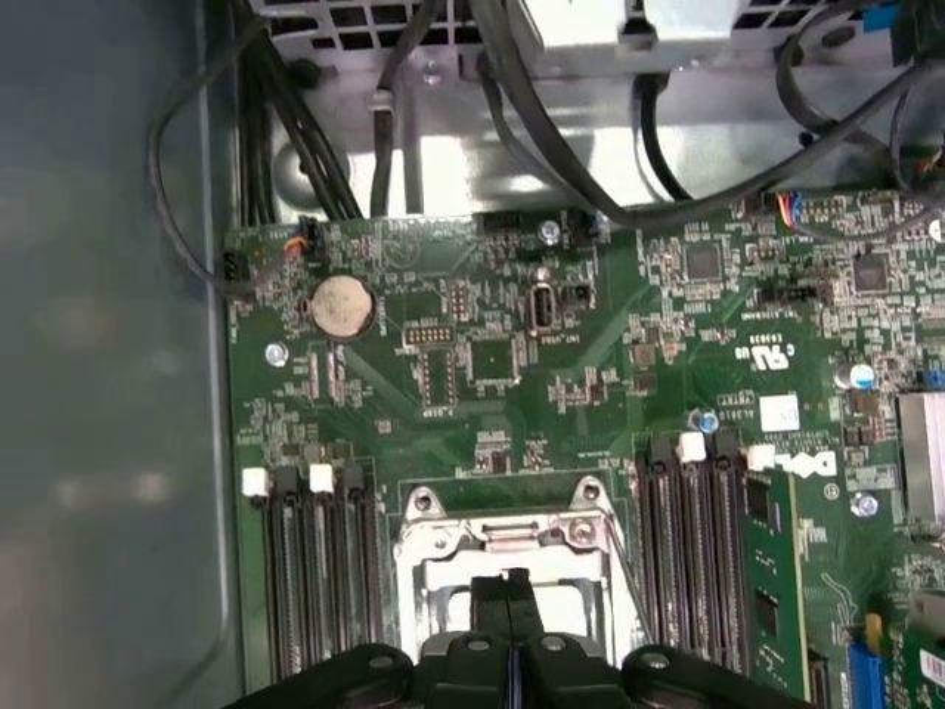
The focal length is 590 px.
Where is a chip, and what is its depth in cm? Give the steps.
Location: (703, 262)
Edge pixels: (703, 242), (703, 279)
Size in the image = 279 - 242 = 37 px
True size ~ 1.3 cm
Depth = focal length * true size / size in the image = 590 * 1.3 / 37 = 20.7 cm
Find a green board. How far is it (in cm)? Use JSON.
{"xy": [458, 392], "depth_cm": 19.7}
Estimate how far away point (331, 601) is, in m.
0.19
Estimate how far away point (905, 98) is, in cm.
19.1
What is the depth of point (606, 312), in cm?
19.9
